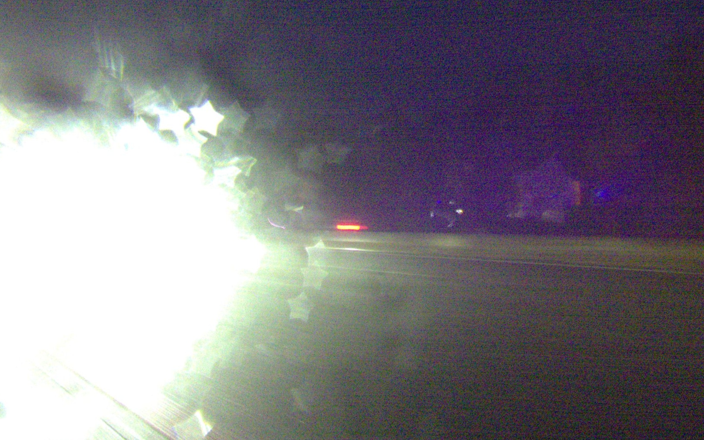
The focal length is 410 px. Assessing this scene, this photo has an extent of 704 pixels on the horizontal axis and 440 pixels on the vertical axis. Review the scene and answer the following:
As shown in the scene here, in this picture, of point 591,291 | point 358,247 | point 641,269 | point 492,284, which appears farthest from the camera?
point 358,247

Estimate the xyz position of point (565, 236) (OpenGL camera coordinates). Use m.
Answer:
(7.71, -0.57, -15.30)

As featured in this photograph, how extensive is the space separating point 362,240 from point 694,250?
1048 cm

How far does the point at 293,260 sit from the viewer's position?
47.2ft

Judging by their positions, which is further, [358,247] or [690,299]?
[358,247]

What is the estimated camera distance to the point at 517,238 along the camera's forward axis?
13.7 meters

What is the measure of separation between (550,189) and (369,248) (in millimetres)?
39930

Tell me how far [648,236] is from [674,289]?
13.0 ft

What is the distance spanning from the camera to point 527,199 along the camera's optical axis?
157ft

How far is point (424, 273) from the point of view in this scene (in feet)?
34.5

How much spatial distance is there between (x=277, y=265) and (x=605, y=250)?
9.50m

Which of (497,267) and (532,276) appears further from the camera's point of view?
(497,267)

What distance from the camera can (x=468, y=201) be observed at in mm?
63636

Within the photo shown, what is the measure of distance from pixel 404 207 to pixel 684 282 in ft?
189

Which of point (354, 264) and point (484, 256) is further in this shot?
point (484, 256)

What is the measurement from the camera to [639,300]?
23.4 feet

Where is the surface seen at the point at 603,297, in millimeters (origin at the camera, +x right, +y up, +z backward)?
(4399, -1312, -7487)

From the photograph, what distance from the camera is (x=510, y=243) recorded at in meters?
13.7

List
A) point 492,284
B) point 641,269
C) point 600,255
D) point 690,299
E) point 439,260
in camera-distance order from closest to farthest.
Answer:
point 690,299
point 492,284
point 641,269
point 600,255
point 439,260

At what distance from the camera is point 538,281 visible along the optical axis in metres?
9.10

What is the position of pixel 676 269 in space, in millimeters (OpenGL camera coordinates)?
(8165, -1209, -10814)

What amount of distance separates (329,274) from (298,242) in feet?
30.4

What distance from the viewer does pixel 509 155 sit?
50182 millimetres
